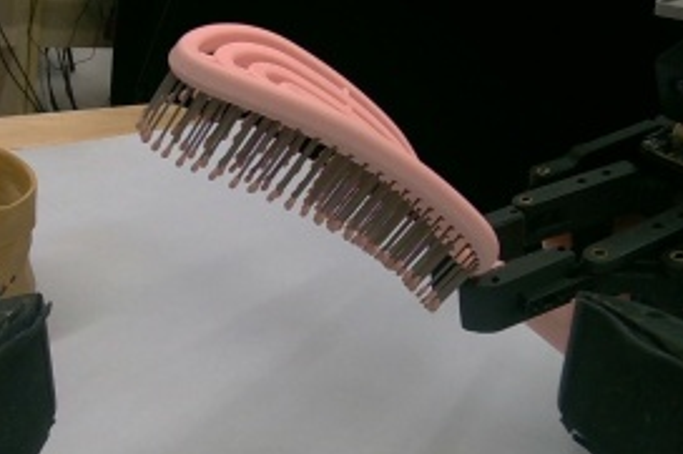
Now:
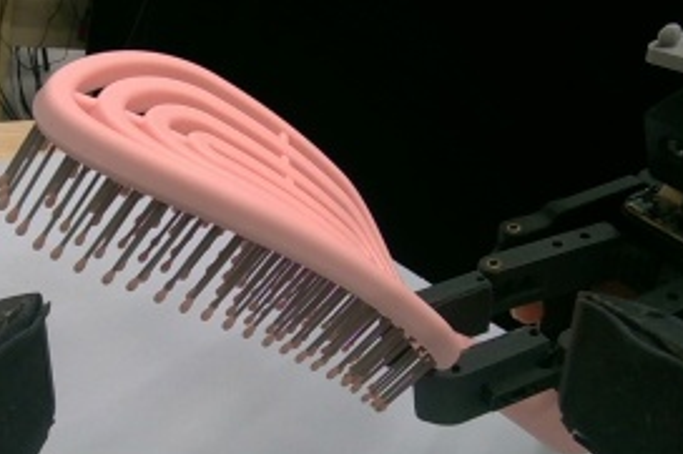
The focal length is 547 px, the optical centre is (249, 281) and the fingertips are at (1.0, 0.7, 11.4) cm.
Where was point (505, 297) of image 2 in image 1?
[537, 229]
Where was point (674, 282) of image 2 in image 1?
out of view
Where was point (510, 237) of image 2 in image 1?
[540, 177]
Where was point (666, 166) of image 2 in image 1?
[676, 105]
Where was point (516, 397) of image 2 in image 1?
[547, 304]
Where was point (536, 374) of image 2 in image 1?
[564, 283]
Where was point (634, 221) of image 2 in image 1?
[650, 157]
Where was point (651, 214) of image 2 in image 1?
[664, 149]
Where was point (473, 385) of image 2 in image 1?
[510, 292]
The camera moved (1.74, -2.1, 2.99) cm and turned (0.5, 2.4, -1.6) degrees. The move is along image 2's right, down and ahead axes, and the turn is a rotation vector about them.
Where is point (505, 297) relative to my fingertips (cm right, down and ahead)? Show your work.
In image 1: (537, 229)
Lens distortion: small
With the camera's turn undone = (537, 229) rotated by (-0.5, -2.4, 1.6) degrees = (509, 242)
Shift in y = 242 − 297 = -55 px
Pixels from centre = 242 − 281 = -39 px
Depth = (focal length × move down − pixels from centre × move ahead) / shift = (547 × (-2.1) − (-39) × 2.99) / (-55) = (-1148.7 − (-116.61)) / (-55) = -1032.09 / (-55) = 18.8 cm
Right of the camera = (x − centre x) × depth / focal length = (505 − 249) × 18.8 / 547 = 8.8 cm
Down from the camera = (y − centre y) × depth / focal length = (297 − 281) × 18.8 / 547 = 0.5 cm
From the fingertips = (right, down, depth) − fingertips = (8.8, 0.5, 18.8) − (1.0, 0.7, 11.4) = (7.8, -0.2, 7.4) cm
Is that point where the fingertips would close? no
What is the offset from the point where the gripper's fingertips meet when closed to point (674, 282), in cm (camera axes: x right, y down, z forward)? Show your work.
In image 1: out of view, so can't triangulate
Depth ≈ 15.8 cm
Right of the camera = (x − centre x) × depth / focal length = (674 − 249) × 15.8 / 547 = 12.3 cm
Down from the camera = (y − centre y) × depth / focal length = (282 − 281) × 15.8 / 547 = 0.0 cm
From the fingertips = (right, down, depth) − fingertips = (12.3, 0.0, 15.8) − (1.0, 0.7, 11.4) = (11.3, -0.7, 4.4) cm
Is that point where the fingertips would close? no
